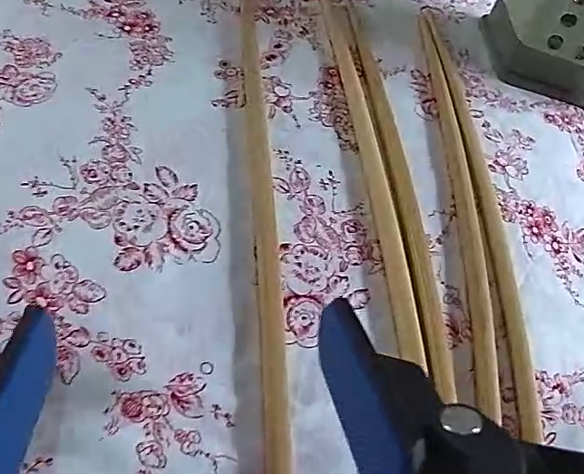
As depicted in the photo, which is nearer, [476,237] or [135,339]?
[135,339]

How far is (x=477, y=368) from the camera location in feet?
0.569

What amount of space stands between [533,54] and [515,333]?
15.2cm

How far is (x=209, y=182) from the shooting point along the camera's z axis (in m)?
0.187

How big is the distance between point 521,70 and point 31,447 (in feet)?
0.897

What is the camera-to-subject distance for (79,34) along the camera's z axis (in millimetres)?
211

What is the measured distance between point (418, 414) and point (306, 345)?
83 mm

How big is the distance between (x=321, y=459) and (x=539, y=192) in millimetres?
151

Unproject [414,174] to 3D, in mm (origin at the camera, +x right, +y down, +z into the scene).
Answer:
(48, -23, 215)

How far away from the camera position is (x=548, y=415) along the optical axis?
173 mm

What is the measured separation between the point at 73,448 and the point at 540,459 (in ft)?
0.361

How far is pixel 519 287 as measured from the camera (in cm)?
19.9

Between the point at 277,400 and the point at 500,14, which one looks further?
the point at 500,14

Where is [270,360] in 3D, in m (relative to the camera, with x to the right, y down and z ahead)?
(-0.005, 0.035, 0.158)

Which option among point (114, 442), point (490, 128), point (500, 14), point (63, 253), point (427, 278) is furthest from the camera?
point (500, 14)

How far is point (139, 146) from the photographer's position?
0.613 ft

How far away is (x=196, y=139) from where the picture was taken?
19.6 cm

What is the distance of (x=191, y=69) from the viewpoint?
215 mm

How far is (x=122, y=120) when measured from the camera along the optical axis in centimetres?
19.1

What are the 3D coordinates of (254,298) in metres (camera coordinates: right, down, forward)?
(-0.011, 0.019, 0.169)

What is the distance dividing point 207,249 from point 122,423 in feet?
0.199

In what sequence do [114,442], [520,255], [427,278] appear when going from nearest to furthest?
[114,442], [427,278], [520,255]

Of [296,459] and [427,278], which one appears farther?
[427,278]
